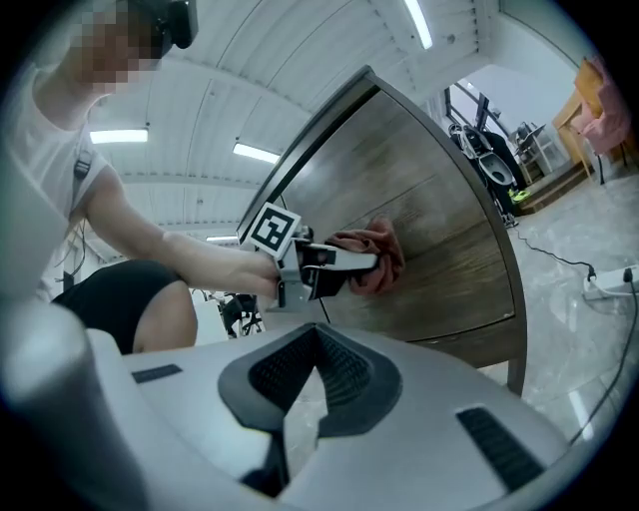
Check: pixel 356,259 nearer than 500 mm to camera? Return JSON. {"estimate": true}
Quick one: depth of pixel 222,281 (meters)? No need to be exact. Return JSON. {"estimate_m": 0.20}
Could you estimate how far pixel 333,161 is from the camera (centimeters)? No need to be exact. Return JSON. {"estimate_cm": 30}
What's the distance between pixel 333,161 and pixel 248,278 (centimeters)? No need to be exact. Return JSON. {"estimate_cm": 29}
